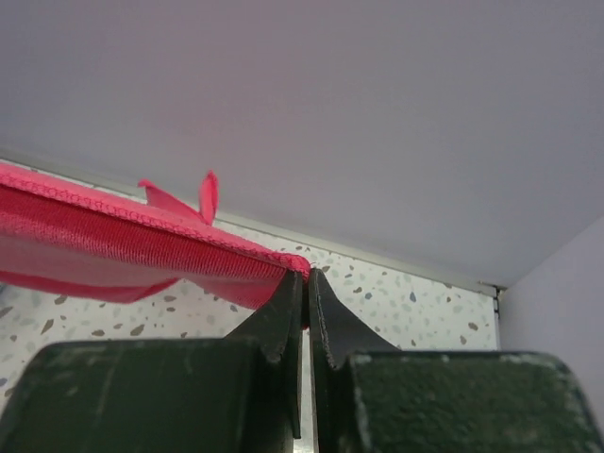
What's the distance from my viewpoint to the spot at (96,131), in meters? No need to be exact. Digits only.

0.69

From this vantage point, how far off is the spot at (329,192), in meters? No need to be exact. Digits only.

0.68

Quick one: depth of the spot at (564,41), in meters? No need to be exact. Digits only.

0.41

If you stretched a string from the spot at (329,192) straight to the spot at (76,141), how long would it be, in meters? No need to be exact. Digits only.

0.51

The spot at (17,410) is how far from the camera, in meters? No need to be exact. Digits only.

0.03

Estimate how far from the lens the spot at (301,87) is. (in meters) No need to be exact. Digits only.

0.52

